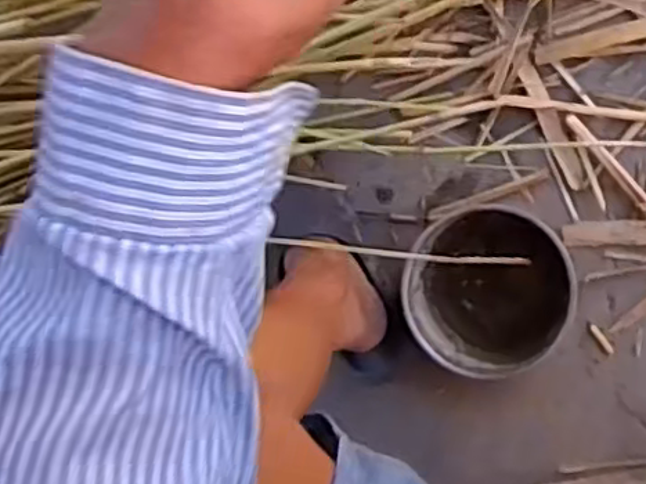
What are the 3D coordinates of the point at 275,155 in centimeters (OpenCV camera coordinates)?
(-1.5, -3.4, 34.8)

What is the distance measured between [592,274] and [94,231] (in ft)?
1.970

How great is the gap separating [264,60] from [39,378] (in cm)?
13.5

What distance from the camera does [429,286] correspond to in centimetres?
83.7

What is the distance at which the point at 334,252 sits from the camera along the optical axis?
2.737 ft

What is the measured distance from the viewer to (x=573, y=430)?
0.833 meters

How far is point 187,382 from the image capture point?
1.144ft

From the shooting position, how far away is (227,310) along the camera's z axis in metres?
0.343

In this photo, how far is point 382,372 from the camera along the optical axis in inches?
32.49

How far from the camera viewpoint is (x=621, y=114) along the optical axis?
77.3cm

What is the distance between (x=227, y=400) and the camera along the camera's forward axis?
366 mm

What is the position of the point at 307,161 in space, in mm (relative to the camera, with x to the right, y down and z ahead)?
(-8, -80, 856)

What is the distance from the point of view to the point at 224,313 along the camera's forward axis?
342 mm

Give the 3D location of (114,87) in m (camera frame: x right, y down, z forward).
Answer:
(-0.063, -0.051, 0.301)

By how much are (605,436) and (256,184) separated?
60.8 centimetres

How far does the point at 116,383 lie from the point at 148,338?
0.74 inches
